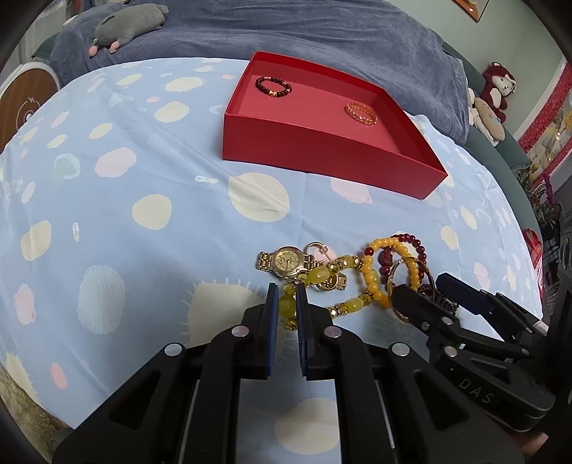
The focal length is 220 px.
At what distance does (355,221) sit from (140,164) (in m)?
0.20

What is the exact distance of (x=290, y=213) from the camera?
175 millimetres

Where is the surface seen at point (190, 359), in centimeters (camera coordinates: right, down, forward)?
(-3.5, 4.7, 6.5)

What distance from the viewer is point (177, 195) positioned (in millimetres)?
158

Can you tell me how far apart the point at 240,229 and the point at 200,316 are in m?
0.07

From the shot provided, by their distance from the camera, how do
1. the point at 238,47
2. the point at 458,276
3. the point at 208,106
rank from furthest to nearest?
the point at 238,47
the point at 208,106
the point at 458,276

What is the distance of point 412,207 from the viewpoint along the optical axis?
22.3 centimetres

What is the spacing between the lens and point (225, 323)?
12.2cm

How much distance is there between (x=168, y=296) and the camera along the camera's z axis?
0.12 m

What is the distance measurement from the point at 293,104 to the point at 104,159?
25.2 cm

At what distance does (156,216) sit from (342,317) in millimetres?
154

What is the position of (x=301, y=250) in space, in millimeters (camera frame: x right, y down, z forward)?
(11, 13, 161)

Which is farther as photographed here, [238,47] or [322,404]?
[238,47]

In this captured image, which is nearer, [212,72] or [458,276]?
[458,276]

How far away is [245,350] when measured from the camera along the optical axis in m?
0.07

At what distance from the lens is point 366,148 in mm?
175

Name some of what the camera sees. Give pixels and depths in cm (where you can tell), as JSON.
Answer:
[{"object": "dark bead bracelet", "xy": [273, 87]}, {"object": "red box", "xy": [321, 150], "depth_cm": 18.0}, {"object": "yellow-green bead bracelet", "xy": [319, 275]}, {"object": "gold watch", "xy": [287, 262], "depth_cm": 14.7}, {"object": "gold chain bracelet", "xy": [361, 113]}, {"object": "sheet", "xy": [142, 199], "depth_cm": 14.8}]

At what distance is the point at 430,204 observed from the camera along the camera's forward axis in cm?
24.0
